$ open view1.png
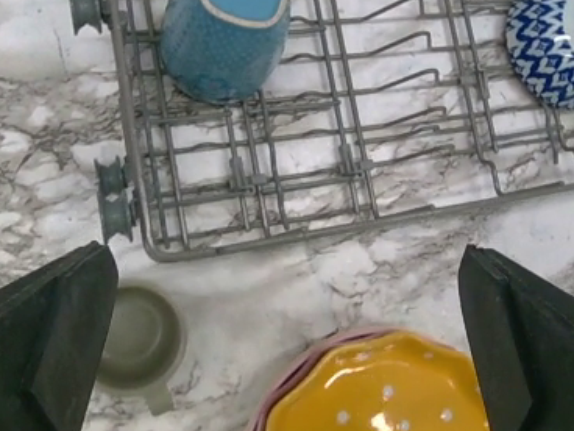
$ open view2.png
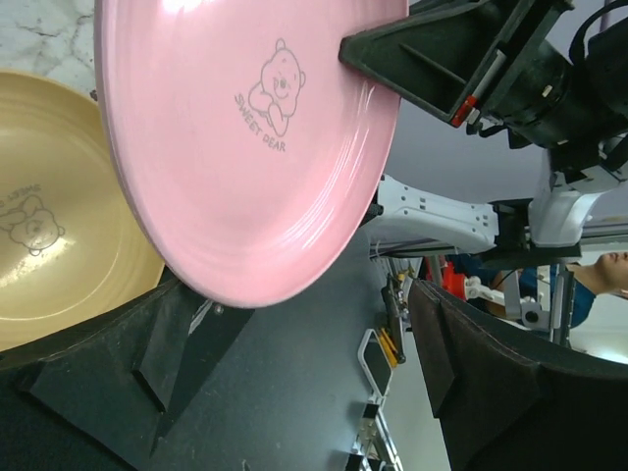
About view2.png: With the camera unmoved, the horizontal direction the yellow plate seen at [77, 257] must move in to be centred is right.
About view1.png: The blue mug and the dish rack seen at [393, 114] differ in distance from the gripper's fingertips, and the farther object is the dish rack.
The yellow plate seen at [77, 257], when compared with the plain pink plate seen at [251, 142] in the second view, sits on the left.
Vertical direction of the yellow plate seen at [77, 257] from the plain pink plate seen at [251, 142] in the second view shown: down
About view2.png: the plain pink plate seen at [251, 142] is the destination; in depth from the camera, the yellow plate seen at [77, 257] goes closer
